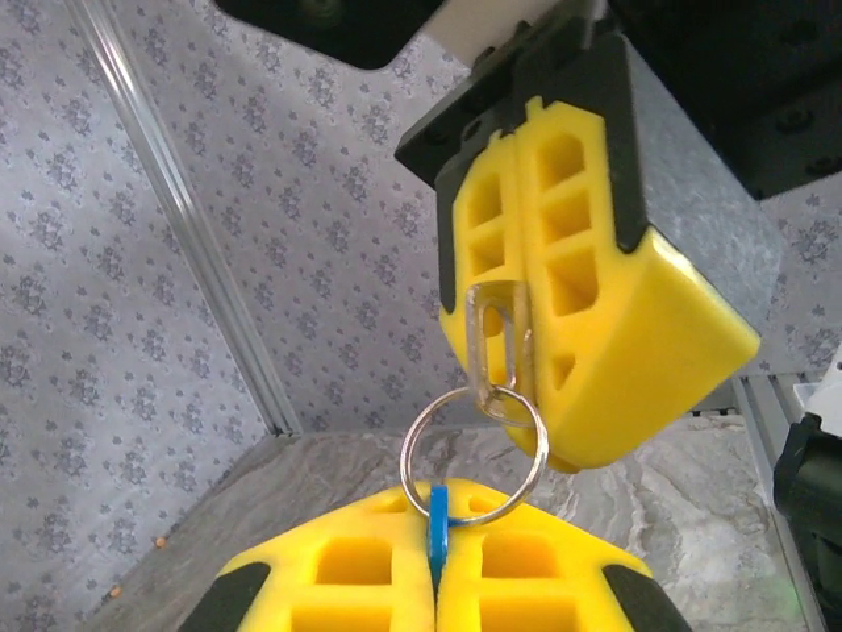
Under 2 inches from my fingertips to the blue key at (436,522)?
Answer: yep
